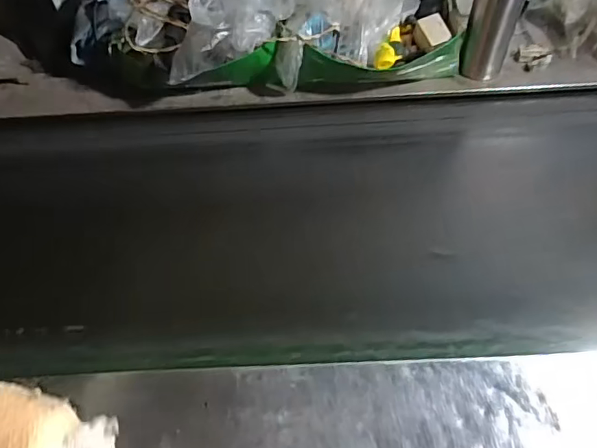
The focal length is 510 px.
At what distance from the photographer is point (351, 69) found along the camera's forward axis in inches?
33.87

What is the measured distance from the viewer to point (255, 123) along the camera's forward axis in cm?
105.6

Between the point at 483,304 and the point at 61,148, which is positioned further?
the point at 61,148

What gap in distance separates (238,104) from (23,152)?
423 millimetres

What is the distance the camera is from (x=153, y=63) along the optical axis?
33.05 inches

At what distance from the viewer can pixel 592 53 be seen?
35.82 inches

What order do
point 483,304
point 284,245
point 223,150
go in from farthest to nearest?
point 223,150
point 284,245
point 483,304

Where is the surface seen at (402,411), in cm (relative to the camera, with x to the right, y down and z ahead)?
(12.1, 21.9, 63.3)

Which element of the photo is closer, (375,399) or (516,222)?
(375,399)

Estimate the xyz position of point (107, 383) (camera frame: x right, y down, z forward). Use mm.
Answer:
(-233, 193, 636)

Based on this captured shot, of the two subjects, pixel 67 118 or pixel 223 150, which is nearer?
pixel 67 118

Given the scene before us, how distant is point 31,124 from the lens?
0.949 meters

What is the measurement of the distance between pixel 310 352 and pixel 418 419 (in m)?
0.155

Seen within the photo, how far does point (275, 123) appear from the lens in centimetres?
106.8

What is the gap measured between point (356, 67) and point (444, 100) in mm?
259

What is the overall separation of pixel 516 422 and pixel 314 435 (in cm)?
23.4

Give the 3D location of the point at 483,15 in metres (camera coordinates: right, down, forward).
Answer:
(0.303, -0.342, 0.830)

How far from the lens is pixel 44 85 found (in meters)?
0.953

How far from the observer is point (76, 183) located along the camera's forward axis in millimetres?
991

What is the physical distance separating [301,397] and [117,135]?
0.624 metres

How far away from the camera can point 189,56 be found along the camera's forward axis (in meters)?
0.786

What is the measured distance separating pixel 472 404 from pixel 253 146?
65.8 centimetres

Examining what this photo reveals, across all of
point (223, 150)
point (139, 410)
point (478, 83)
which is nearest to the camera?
point (139, 410)
